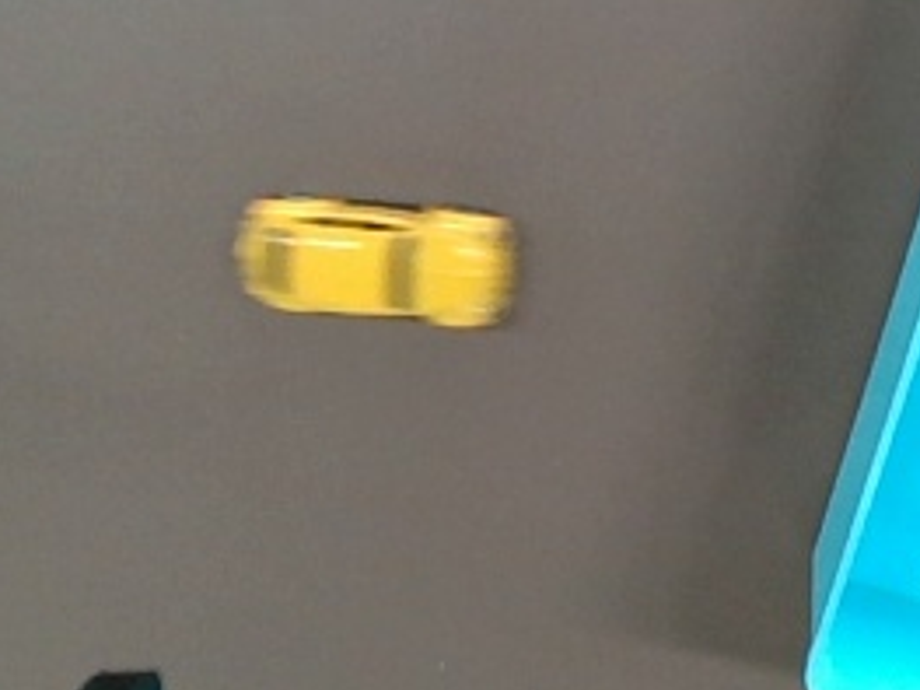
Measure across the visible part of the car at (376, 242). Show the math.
True size ≈ 4.5 cm
Opposite edges: (371, 315), (380, 203)
Size in pixels = √((380 − 371)² + (315 − 203)²) = 112 px
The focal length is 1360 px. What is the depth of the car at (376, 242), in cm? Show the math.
Distance = focal length × true size / size in pixels = 1360 × 4.5 / 112 = 54.6 cm
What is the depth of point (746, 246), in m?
0.561
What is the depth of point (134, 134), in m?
0.562
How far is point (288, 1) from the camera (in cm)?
55.1
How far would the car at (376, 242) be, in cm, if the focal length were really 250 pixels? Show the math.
Distance = focal length × true size / size in pixels = 250 × 4.5 / 112 = 10.0 cm
